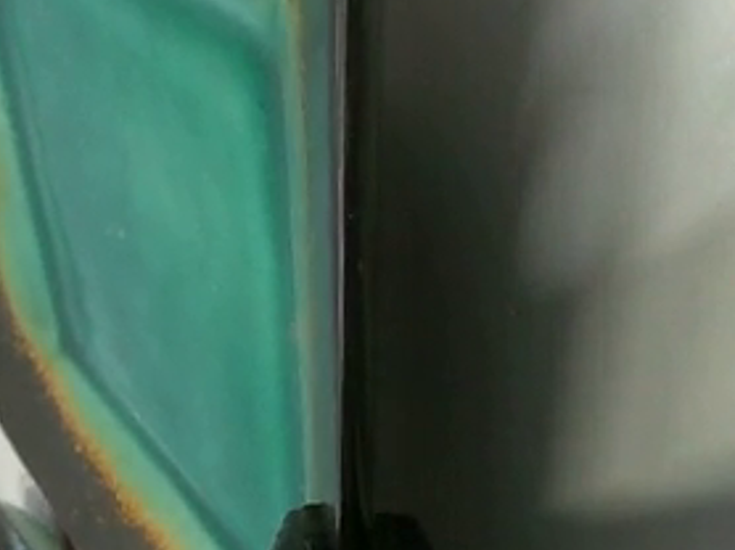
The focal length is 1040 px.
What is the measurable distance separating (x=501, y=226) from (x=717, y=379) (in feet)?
0.106

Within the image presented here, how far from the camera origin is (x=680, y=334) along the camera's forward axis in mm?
105

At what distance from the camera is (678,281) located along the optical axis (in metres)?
0.103

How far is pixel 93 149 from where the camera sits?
200mm

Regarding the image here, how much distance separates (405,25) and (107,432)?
0.529 ft

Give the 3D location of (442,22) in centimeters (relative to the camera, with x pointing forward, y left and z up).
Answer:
(12.0, -0.8, 2.8)

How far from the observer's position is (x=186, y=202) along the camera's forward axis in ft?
0.579

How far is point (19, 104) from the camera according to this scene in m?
0.223

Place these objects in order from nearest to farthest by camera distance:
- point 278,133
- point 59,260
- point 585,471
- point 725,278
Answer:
point 725,278
point 585,471
point 278,133
point 59,260

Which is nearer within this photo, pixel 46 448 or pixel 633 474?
pixel 633 474

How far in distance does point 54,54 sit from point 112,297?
51 millimetres

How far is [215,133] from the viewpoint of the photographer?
0.526ft

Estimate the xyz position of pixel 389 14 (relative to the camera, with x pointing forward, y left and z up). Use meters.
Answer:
(0.128, -0.003, 0.031)

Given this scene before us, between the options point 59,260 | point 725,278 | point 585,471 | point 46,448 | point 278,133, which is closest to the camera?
point 725,278

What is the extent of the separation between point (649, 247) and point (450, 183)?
0.031 meters

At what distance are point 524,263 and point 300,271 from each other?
4.1 cm

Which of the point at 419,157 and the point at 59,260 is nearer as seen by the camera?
the point at 419,157

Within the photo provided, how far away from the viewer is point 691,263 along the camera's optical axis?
10.1 centimetres

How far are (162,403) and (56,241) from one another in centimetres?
4.7

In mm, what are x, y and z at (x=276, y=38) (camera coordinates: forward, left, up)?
(138, 12, 30)

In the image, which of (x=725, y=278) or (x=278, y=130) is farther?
(x=278, y=130)

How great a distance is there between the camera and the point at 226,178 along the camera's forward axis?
16.2 cm

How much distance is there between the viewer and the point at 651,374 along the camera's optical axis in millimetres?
110
